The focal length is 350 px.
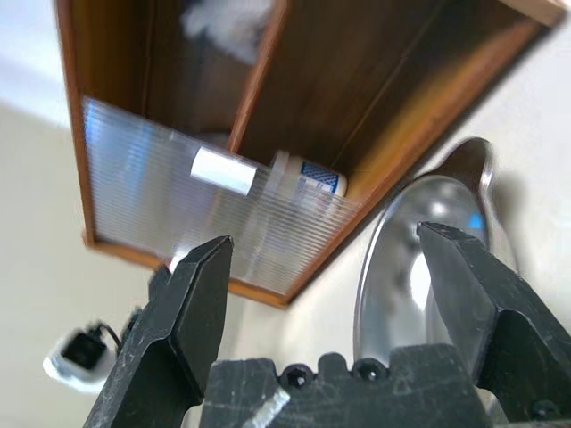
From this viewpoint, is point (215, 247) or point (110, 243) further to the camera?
point (110, 243)

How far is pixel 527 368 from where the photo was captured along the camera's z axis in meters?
0.065

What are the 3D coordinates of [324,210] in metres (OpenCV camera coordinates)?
(0.047, -0.003, 0.402)

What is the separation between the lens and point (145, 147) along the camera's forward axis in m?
0.354

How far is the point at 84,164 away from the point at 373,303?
32.1cm

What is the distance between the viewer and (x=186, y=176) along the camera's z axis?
0.375m

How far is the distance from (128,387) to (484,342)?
0.229ft

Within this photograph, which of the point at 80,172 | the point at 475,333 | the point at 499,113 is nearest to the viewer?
the point at 475,333

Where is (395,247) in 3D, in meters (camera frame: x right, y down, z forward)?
(0.089, 0.026, 0.277)

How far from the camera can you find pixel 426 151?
31.8 centimetres

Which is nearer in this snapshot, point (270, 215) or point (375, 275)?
point (375, 275)

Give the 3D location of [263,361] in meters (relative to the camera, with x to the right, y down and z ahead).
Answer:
(-0.004, 0.028, 0.065)

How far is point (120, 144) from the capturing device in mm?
355

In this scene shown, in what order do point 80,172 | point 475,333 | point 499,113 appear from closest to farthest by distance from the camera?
point 475,333
point 499,113
point 80,172

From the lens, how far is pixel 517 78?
9.72 inches

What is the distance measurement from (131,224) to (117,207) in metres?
0.032

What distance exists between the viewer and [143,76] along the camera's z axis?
49.9 centimetres

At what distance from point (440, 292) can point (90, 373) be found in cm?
38.4

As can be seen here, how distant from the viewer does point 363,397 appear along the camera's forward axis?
0.057 m

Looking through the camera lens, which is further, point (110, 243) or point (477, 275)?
point (110, 243)

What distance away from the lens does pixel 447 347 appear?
0.206ft

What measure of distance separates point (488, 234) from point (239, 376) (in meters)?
0.155

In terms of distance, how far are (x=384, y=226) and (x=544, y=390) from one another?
22.3 centimetres
